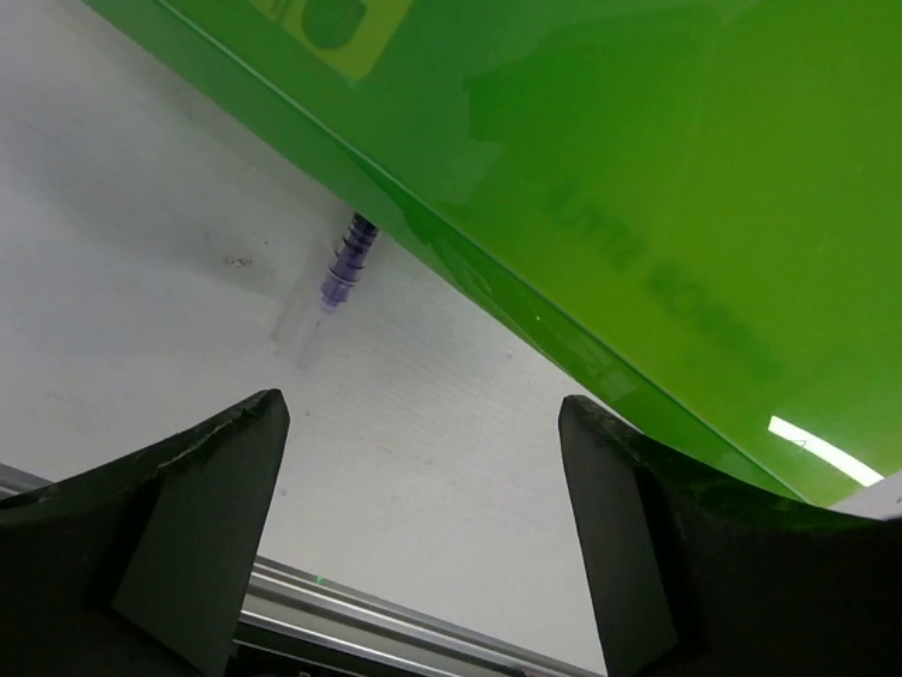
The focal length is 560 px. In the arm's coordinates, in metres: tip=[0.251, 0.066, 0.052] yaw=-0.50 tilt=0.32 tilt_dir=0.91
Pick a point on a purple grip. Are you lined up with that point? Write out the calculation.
Purple grip: at (338, 275)
Where the gripper would land: (418, 332)
Error right in the picture ≈ -0.025 m
Error up in the picture ≈ 0.022 m
Picture right, in the arm's axes = (cos(yaw), sin(yaw)) = (cos(-0.50), sin(-0.50)) = (0.878, -0.479)
Picture up, in the arm's axes = (-sin(yaw), cos(yaw)) = (0.479, 0.878)
Move = error right * picture right + error up * picture up = -0.025 * (0.878, -0.479) + 0.022 * (0.479, 0.878) = (-0.011, 0.031) m
New position = tip + move = (0.251, 0.066) + (-0.011, 0.031) = (0.240, 0.097) m
Length of the move = sqrt((-0.011)^2 + 0.031^2) = 0.033 m
Lined up (within 0.02 m)? 0.033 >= 0.02, so no
